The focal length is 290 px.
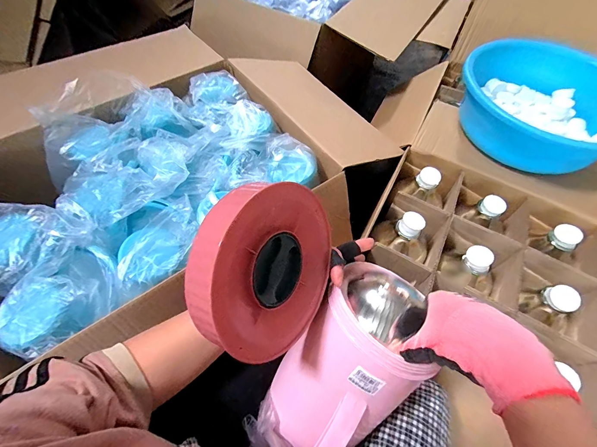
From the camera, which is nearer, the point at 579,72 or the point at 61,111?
the point at 61,111

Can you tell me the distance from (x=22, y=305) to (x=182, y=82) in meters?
0.589

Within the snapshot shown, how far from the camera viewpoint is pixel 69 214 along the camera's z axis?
0.519 m

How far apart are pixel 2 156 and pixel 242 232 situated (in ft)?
2.455

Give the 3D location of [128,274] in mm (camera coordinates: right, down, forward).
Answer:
(-273, 83, 473)

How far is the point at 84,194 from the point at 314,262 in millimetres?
474

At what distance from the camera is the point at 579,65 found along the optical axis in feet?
2.265

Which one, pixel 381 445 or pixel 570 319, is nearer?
pixel 381 445

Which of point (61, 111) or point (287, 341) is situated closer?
point (287, 341)

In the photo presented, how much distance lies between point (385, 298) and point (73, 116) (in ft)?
2.447

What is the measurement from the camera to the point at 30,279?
1.465ft

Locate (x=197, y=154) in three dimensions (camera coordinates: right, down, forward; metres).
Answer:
(-0.209, -0.143, 0.608)

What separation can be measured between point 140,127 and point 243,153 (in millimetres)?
235

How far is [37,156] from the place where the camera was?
0.698m

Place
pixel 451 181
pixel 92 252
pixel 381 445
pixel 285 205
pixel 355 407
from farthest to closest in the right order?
pixel 451 181
pixel 92 252
pixel 381 445
pixel 355 407
pixel 285 205

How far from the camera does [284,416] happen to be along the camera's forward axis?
38.1 cm

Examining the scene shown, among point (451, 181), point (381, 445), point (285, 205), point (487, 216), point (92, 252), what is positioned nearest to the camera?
point (285, 205)

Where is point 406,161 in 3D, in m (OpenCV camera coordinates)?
(0.268, -0.154, 0.726)

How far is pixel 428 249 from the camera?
66.2 cm

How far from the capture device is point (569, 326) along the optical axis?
572 mm

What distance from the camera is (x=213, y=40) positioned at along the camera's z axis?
1096 mm

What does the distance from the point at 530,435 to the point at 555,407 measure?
0.072ft

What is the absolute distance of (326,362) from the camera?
0.323 m
